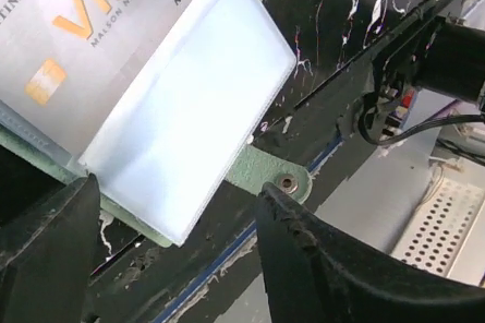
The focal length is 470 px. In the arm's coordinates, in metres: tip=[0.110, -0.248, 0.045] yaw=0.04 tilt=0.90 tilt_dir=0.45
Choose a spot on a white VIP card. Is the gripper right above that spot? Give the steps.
White VIP card: at (59, 30)
Spot straight below the gripper: (135, 165)
Offset right in the picture ≈ -0.019 m
Offset up in the picture ≈ 0.051 m
Picture right, in the arm's axes = (cos(yaw), sin(yaw)) = (cos(0.04), sin(0.04)) = (0.999, 0.040)
Picture up, in the arm's axes = (-sin(yaw), cos(yaw)) = (-0.040, 0.999)
Move = offset right · picture right + offset up · picture up = -0.019 · (0.999, 0.040) + 0.051 · (-0.040, 0.999) = (-0.021, 0.050) m
New position = tip + move = (0.110, -0.248) + (-0.021, 0.050) = (0.089, -0.198) m
Length of the move = √((-0.021)² + 0.050²) = 0.054 m
Lined up (within 0.02 m)? 0.054 ≥ 0.02, so no
